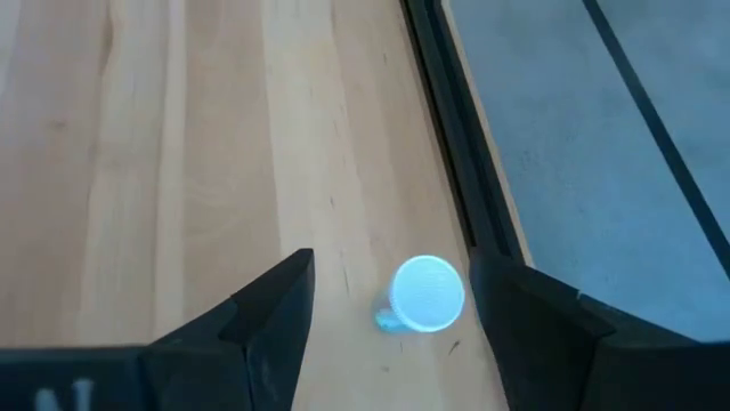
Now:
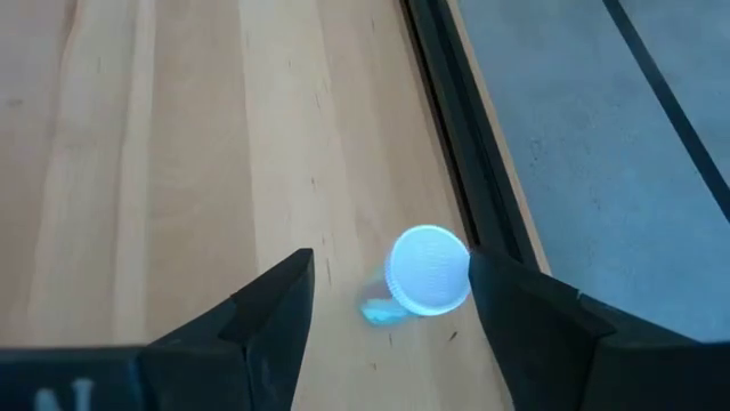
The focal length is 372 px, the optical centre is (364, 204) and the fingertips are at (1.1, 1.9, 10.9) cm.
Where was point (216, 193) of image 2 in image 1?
[245, 212]
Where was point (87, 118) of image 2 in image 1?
[126, 140]
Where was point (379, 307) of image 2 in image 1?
[389, 316]
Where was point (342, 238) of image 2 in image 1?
[358, 253]
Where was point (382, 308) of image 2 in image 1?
[392, 318]
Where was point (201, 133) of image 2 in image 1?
[230, 155]
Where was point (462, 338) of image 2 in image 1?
[463, 346]
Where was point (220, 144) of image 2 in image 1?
[248, 166]
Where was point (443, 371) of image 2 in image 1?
[446, 376]
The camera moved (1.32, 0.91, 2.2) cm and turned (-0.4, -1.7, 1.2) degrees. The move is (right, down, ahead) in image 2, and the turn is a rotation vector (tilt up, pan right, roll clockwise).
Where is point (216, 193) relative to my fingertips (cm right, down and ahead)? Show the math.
Same point in image 1: (245, 212)
Lens distortion: small
With the camera's turn undone = (245, 212) rotated by (0.4, 1.7, -1.2) degrees = (257, 212)
Shift in x = 257 - 216 = 41 px
Pixels from centre = 257 - 364 = -107 px
Depth = (focal length · move right - pixels from centre · move ahead) / shift = (372 · 1.32 - (-107) · 2.2) / 41 = (491.04 - (-235.4)) / 41 = 726.44 / 41 = 17.7 cm
Right of the camera = (x - centre x) · depth / focal length = (216 - 364) · 17.7 / 372 = -7.0 cm
Down from the camera = (y - centre y) · depth / focal length = (193 - 204) · 17.7 / 372 = -0.5 cm
From the fingertips = (right, down, depth) - fingertips = (-7.0, -0.5, 17.7) - (1.1, 1.9, 10.9) = (-8.1, -2.4, 6.8) cm
Is that point where the fingertips would close? no
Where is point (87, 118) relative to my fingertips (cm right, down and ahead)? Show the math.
Same point in image 1: (126, 140)
Lens distortion: small
With the camera's turn undone = (126, 140) rotated by (0.4, 1.7, -1.2) degrees = (140, 143)
Shift in x = 140 - 87 = 53 px
Pixels from centre = 140 - 364 = -224 px
Depth = (focal length · move right - pixels from centre · move ahead) / shift = (372 · 1.32 - (-224) · 2.2) / 53 = (491.04 - (-492.8)) / 53 = 983.84 / 53 = 18.6 cm
Right of the camera ≈ -14.0 cm
Down from the camera ≈ -4.4 cm
From the fingertips = (right, down, depth) - fingertips = (-14.0, -4.4, 18.6) - (1.1, 1.9, 10.9) = (-15.1, -6.3, 7.7) cm
Is that point where the fingertips would close? no
